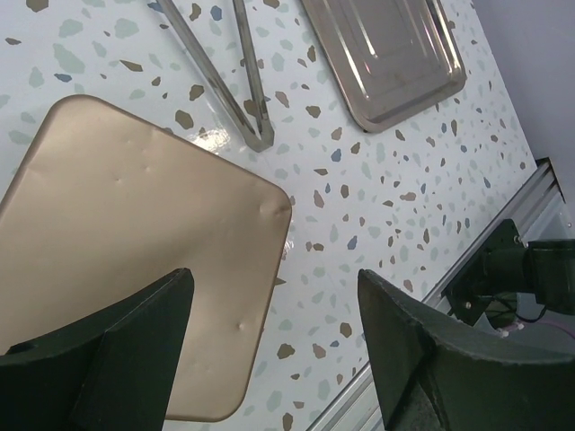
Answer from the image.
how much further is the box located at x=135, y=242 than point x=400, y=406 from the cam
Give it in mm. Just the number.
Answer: 130
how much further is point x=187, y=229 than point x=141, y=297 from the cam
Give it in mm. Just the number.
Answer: 135
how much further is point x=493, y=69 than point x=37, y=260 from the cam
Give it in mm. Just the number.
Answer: 412
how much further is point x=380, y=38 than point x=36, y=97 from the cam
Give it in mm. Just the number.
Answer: 200
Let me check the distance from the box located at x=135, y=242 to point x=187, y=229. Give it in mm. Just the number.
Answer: 35
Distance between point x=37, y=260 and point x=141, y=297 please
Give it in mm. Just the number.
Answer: 130
